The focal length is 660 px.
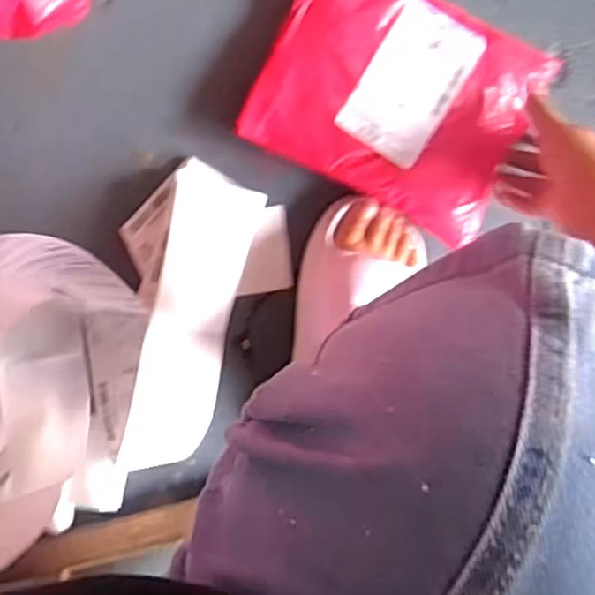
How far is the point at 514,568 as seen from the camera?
182 mm

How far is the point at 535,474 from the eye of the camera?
0.598 ft

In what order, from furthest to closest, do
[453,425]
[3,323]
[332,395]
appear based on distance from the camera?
[3,323] → [332,395] → [453,425]

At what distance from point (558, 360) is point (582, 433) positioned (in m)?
0.021

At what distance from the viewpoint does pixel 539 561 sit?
7.12 inches

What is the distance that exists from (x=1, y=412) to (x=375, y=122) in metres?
0.407

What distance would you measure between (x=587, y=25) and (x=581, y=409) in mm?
570

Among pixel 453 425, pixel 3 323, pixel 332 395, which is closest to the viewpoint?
pixel 453 425

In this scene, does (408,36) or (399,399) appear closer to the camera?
(399,399)

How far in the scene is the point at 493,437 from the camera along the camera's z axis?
18.8 centimetres

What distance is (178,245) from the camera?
0.549 metres

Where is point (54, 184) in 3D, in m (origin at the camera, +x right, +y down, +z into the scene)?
(-0.217, -0.101, 0.563)

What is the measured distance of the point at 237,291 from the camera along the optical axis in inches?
23.31

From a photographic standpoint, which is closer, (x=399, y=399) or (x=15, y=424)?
(x=399, y=399)

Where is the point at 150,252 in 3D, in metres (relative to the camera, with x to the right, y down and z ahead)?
(-0.130, -0.040, 0.570)

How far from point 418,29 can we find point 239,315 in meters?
0.294

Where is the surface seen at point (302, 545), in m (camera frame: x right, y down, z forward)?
(0.001, 0.083, 0.232)

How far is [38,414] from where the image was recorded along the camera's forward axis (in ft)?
1.848

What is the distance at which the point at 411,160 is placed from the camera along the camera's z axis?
57.2 cm

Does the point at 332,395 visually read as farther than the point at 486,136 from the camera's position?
No

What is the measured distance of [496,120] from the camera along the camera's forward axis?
0.592 m

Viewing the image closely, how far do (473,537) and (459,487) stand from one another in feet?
0.040

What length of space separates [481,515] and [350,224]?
16.83 inches
